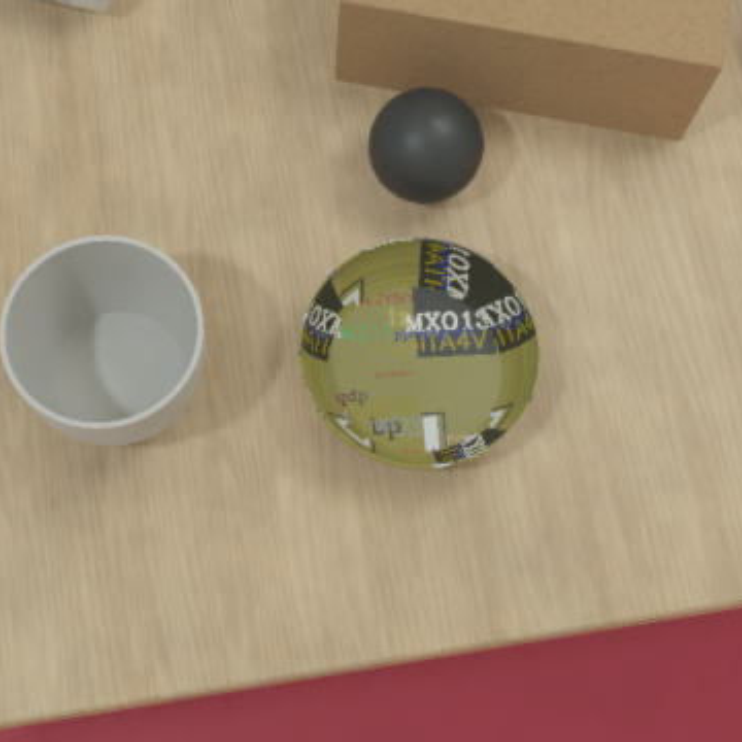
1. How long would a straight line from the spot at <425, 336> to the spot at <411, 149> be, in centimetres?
10.6 cm
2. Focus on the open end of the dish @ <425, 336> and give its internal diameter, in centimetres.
12.8 cm
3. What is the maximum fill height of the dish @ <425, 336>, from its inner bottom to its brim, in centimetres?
3.3 cm
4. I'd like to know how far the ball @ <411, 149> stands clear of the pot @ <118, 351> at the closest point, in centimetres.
13.1 cm
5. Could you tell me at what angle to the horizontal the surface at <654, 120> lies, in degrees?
90°
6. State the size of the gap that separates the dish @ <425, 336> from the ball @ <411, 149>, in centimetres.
2.5 cm
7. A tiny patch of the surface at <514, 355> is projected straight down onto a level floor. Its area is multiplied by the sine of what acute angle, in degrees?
33°
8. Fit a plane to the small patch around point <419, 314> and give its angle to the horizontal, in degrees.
0°
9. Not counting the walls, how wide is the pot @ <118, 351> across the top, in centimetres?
9.8 cm
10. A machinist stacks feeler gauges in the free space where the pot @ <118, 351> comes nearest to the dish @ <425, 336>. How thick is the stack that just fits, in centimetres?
5.1 cm
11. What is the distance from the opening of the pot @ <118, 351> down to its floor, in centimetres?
7.5 cm
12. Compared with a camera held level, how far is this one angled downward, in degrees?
72°
